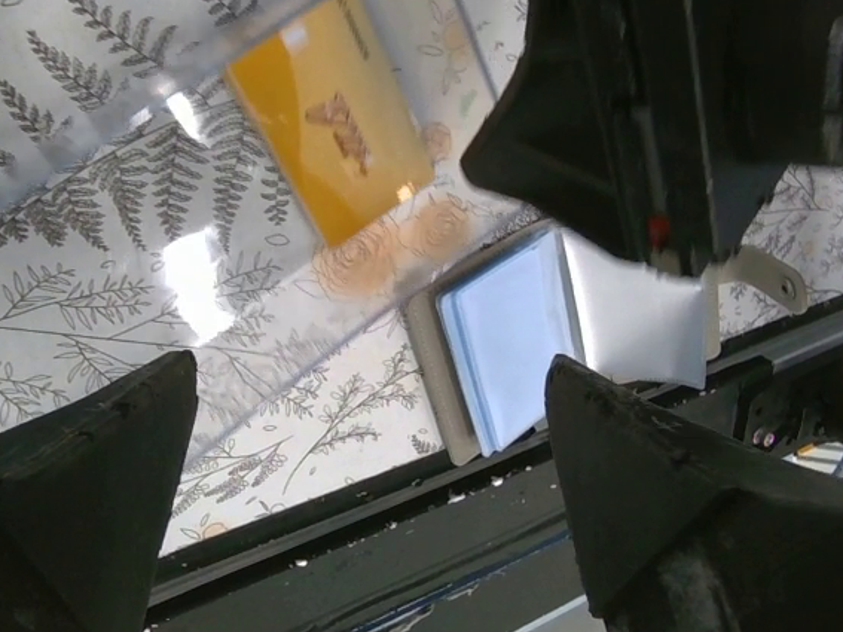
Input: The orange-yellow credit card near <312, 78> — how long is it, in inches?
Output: Around 3 inches
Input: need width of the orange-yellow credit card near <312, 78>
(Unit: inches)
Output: Around 2 inches
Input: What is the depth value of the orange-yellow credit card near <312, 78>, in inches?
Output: Around 9 inches
